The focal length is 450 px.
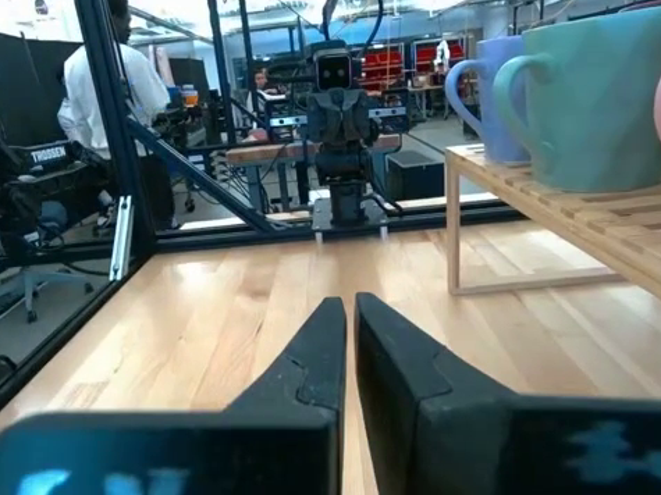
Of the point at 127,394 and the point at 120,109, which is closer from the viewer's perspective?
the point at 127,394

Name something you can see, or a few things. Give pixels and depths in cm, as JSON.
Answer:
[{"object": "green mug", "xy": [599, 99], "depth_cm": 26.2}]

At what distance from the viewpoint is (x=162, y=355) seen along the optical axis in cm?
45.2

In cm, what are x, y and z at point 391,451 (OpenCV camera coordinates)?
(1.0, 3.4, 7.5)

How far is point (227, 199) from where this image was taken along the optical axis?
0.761 metres

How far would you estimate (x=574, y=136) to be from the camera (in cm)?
27.7

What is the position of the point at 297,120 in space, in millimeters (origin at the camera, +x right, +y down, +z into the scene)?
(-47, -176, 623)

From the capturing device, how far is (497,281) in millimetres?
543

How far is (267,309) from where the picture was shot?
1.751 feet

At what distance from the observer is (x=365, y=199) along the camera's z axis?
79.8 centimetres

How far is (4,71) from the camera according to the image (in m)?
2.608

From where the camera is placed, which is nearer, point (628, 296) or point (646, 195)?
point (646, 195)

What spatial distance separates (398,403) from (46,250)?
3.003 ft

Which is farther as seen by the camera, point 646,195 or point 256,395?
point 646,195

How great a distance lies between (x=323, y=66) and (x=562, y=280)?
389 millimetres

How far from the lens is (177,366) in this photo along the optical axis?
0.431m

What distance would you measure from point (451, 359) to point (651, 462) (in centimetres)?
4.0

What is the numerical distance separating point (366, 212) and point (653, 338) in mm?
456
